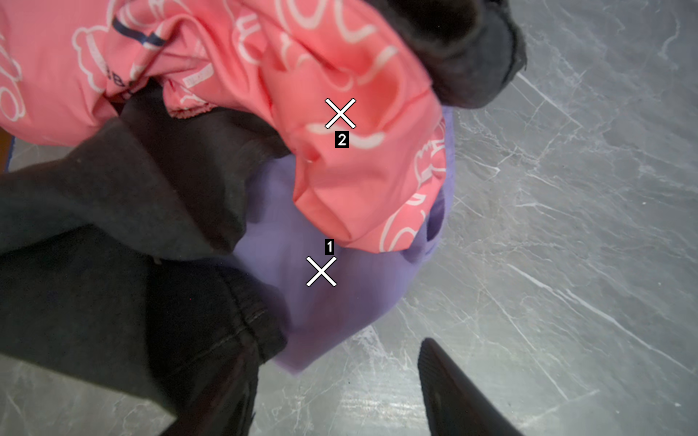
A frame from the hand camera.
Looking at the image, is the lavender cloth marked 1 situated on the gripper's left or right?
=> left
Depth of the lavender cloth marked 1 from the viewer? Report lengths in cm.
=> 14.1
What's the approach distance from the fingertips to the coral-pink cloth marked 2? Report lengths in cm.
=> 0.6
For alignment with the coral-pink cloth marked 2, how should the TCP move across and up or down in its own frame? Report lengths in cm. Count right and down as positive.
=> (+0.0, -8.1)
